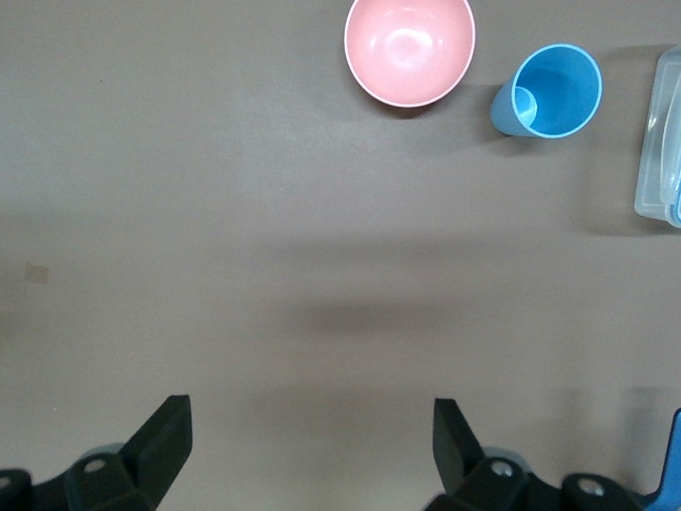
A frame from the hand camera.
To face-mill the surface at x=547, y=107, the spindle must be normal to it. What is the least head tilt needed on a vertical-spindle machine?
83°.
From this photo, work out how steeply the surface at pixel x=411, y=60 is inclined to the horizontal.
5°.
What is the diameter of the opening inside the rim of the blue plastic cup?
7.4cm.
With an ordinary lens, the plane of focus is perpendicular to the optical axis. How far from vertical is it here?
79°.
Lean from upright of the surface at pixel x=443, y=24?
45°.
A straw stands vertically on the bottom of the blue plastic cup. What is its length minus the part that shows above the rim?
10.2cm.
